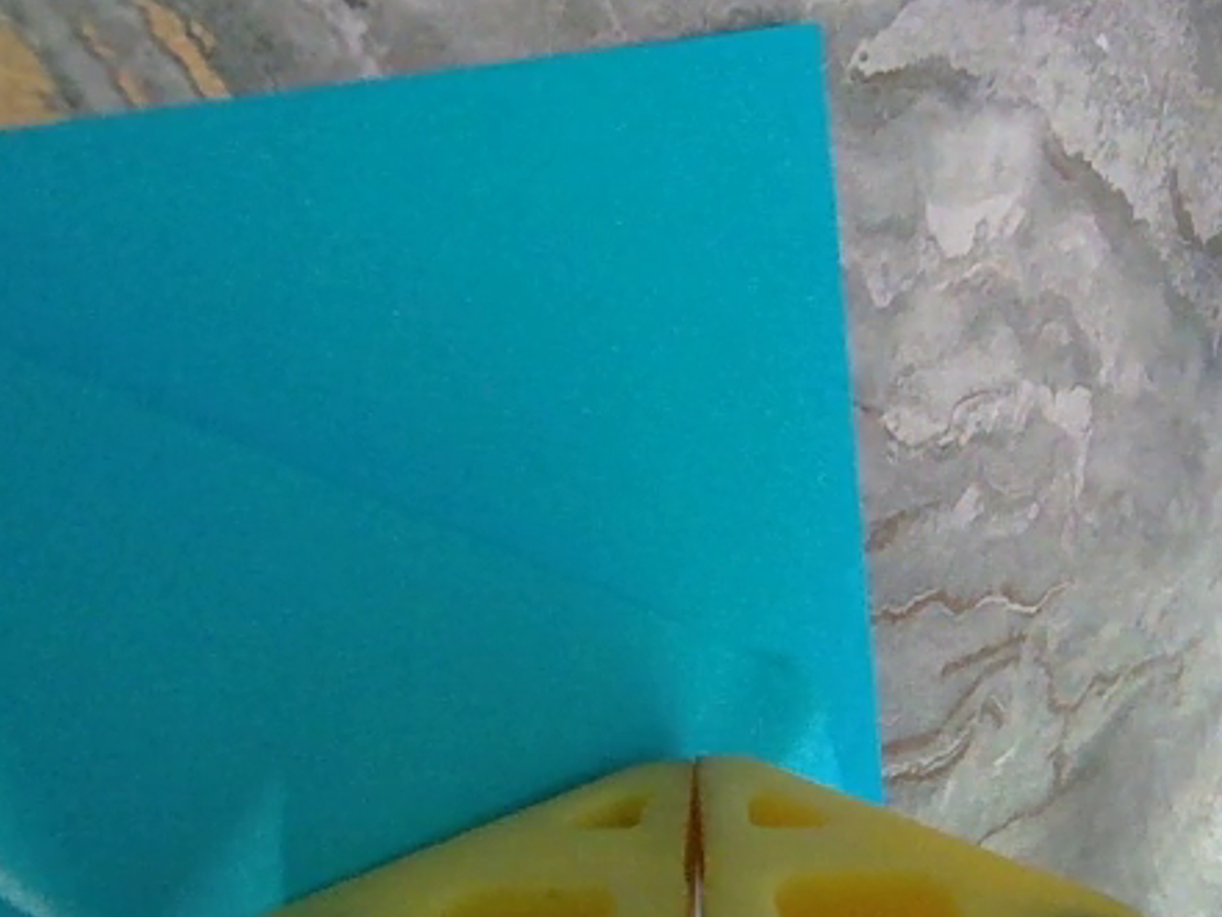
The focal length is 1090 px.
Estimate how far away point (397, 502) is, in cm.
6.9
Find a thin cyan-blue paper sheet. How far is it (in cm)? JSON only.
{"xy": [292, 483], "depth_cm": 6.3}
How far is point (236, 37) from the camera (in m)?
0.06
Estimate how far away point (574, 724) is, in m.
0.08
